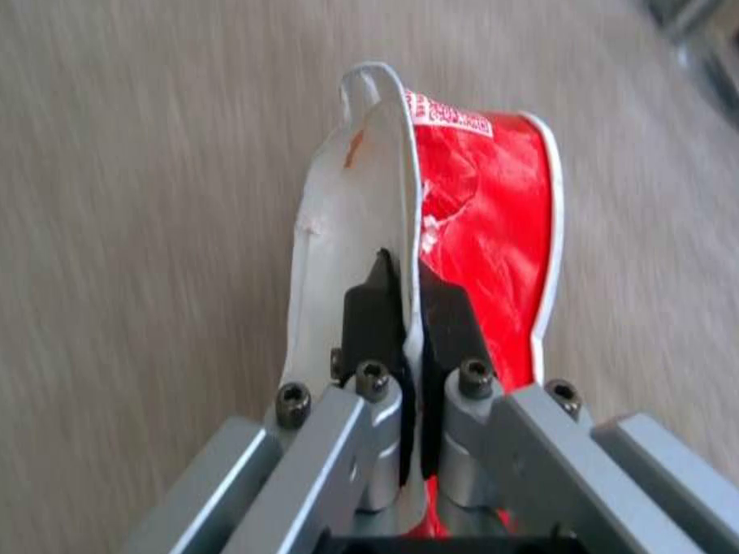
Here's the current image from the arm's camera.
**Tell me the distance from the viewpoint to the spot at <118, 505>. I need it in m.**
0.118 m

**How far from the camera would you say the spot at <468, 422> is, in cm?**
8.8 cm

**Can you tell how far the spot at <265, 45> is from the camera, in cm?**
22.1 cm

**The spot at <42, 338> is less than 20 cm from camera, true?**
Yep

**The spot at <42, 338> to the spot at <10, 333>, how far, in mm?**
8 mm

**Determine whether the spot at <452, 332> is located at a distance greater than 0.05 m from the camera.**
Yep

